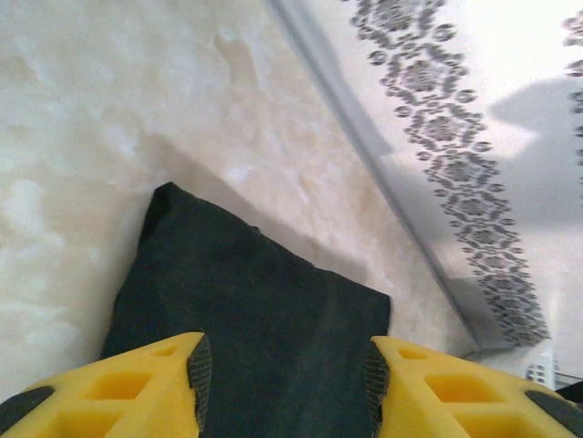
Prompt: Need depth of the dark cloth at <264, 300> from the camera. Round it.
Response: 23 cm

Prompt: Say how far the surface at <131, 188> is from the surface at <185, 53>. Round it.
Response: 9 cm

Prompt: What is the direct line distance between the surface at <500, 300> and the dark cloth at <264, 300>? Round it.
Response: 47 cm

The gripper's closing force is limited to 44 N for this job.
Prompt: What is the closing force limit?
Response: The closing force limit is 44 N.

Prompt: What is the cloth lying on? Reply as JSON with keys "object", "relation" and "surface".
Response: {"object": "dark cloth", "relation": "on", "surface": "beige marbled surface"}

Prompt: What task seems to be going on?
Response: The gripper seems to be handling a piece of fabric, perhaps to fold or pick it up.

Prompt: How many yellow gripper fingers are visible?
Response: Two yellow gripper fingers are visible.

